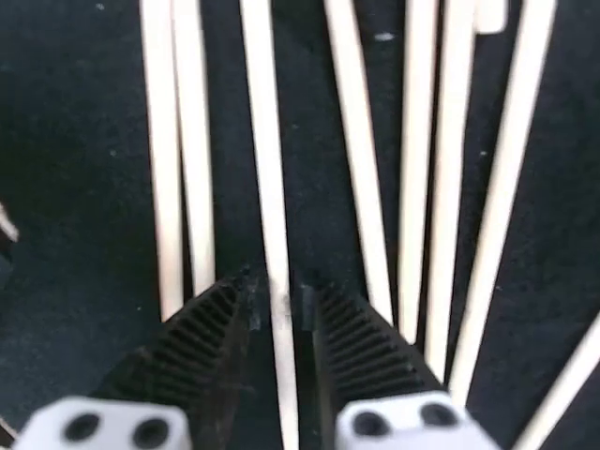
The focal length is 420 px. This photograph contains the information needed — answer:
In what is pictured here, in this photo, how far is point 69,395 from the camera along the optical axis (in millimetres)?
143

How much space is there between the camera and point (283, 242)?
0.392 ft

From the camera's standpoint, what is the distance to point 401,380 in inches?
3.55

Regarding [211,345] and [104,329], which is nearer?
[211,345]

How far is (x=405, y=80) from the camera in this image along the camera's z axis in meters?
0.102

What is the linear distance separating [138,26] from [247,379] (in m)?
0.108

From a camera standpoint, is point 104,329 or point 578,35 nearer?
point 578,35

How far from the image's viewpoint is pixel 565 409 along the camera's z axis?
0.466 ft

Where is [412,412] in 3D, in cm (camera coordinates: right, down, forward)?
(1.9, 3.4, 7.7)

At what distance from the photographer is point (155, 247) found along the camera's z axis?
121 mm

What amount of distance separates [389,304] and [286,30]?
7.9cm

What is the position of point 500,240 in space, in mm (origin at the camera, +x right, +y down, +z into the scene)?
(53, 4, 117)

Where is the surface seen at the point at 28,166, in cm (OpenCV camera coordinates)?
(-7.4, -1.6, 11.2)

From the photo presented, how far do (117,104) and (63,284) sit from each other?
2.28 inches

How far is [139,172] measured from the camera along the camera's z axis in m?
0.113

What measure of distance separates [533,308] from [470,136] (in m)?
0.058

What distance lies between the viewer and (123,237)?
0.120 metres

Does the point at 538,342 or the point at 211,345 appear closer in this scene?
the point at 211,345

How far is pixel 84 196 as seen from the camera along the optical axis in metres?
0.116

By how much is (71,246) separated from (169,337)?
4.8 centimetres
